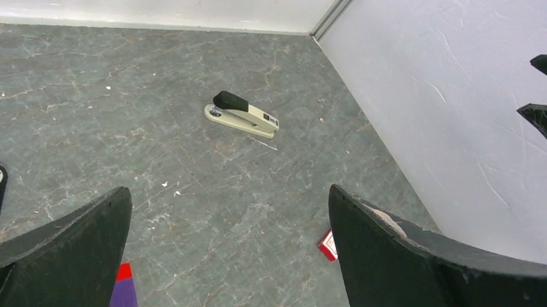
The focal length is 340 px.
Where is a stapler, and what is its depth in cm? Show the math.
Position in the image: (230, 111)
Opposite edges: (213, 104), (278, 124)
Apparent size = sqrt((278 - 213)^2 + (124 - 104)^2) = 68 px
Actual size ≈ 13.8 cm
Distance = focal length * actual size / apparent size = 340 * 13.8 / 68 = 69.0 cm
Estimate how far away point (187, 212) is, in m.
0.544
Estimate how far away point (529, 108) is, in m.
0.353
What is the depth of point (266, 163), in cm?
67.0
